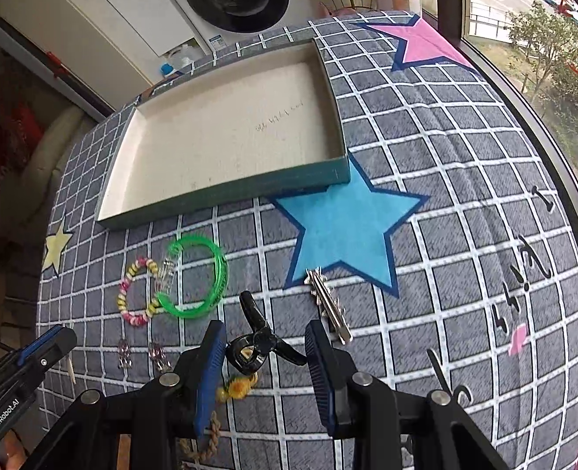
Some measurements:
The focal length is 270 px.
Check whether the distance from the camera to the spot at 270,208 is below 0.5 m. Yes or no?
yes
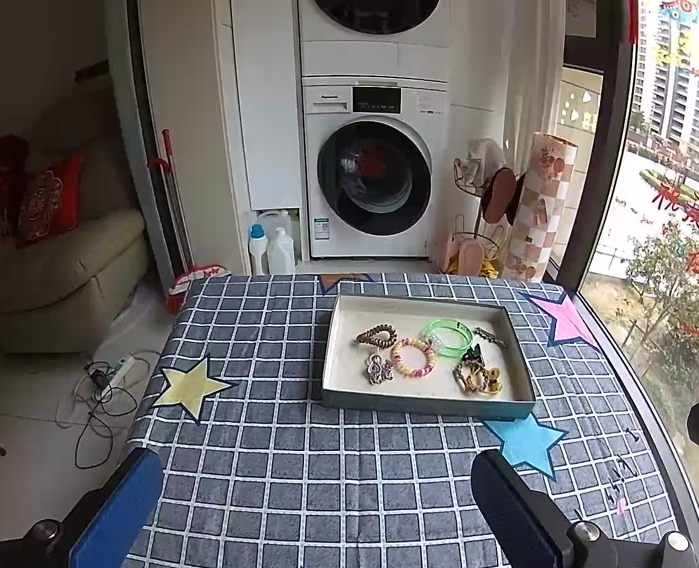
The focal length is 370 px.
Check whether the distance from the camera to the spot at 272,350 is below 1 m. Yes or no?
yes
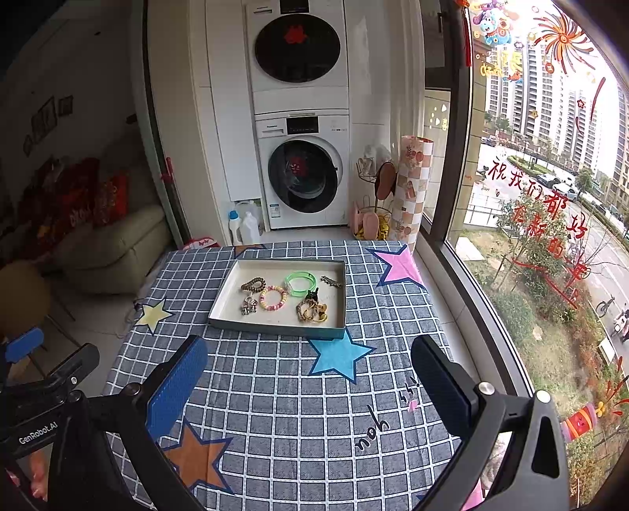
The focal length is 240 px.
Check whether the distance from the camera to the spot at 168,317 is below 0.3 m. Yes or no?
no
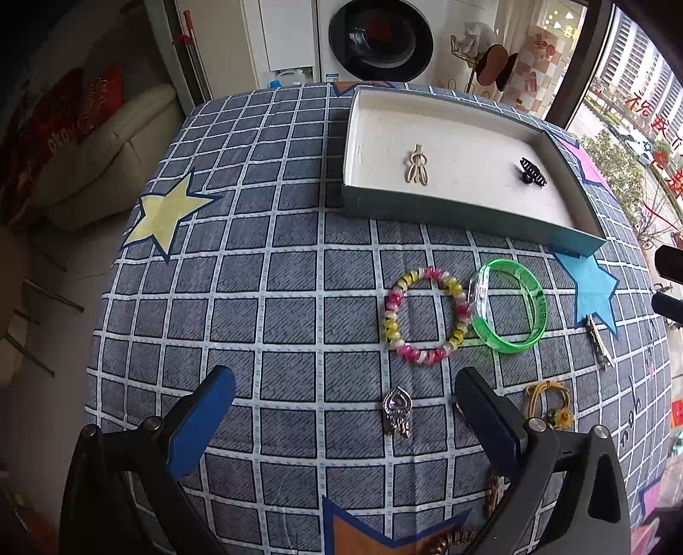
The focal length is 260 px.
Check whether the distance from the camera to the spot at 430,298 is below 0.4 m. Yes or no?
yes
